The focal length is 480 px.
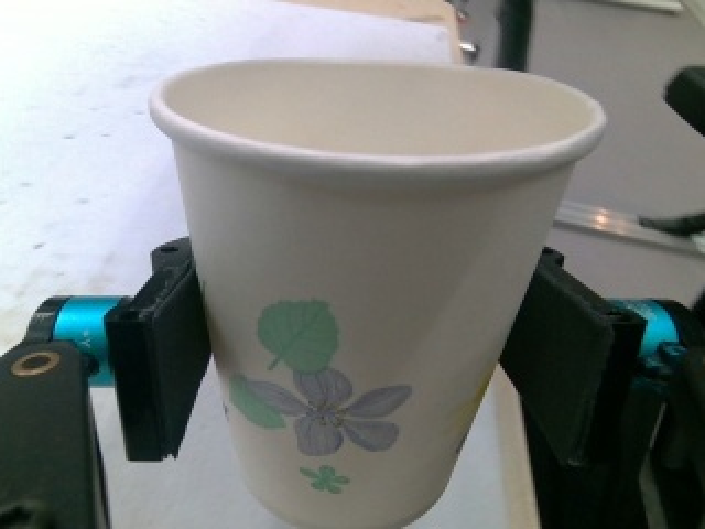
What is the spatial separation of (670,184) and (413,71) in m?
1.550

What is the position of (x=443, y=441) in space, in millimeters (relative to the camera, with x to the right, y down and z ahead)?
(16, 32, 87)

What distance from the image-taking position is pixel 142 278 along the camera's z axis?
0.198m

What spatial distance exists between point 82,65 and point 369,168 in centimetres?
33.2

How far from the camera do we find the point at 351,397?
0.240ft

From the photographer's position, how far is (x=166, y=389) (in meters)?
0.074

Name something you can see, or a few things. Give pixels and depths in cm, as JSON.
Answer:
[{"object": "paper cup", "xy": [371, 298], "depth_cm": 6.3}]

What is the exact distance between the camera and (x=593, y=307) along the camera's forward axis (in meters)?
0.077

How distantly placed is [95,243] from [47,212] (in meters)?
0.033

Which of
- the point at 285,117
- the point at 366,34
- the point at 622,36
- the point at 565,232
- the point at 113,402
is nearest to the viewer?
the point at 285,117

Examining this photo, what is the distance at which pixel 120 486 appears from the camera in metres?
0.145

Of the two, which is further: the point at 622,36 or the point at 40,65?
the point at 622,36

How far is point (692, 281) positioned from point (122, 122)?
1.278 metres

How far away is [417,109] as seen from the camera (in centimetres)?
10.0

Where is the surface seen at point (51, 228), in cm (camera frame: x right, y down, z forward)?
(-13.9, -1.7, 20.9)

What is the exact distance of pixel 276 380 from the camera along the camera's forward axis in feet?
0.245

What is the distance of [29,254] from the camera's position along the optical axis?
0.647 ft

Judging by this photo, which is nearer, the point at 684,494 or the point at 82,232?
the point at 684,494
